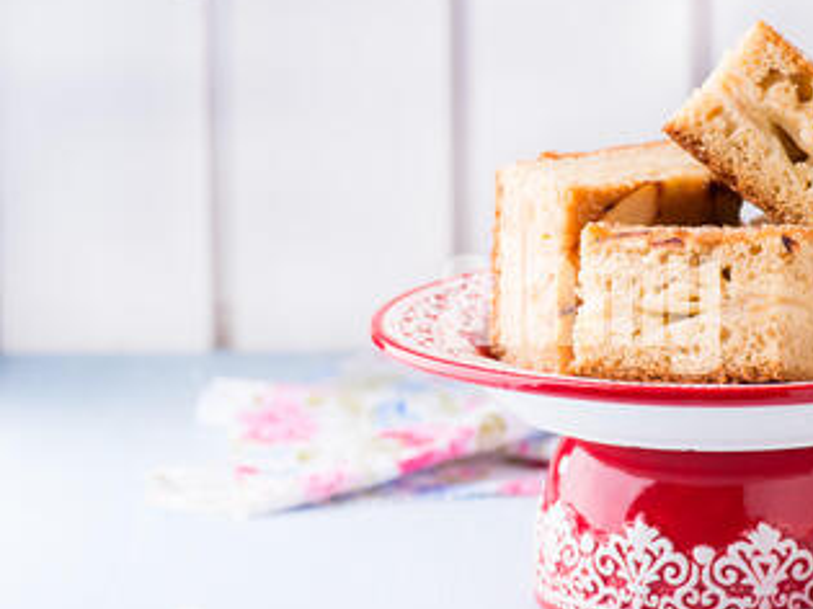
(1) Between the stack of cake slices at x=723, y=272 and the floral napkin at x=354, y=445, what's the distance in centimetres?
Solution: about 26.4 cm
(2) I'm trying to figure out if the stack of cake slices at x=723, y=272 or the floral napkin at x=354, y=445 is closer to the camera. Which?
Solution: the stack of cake slices
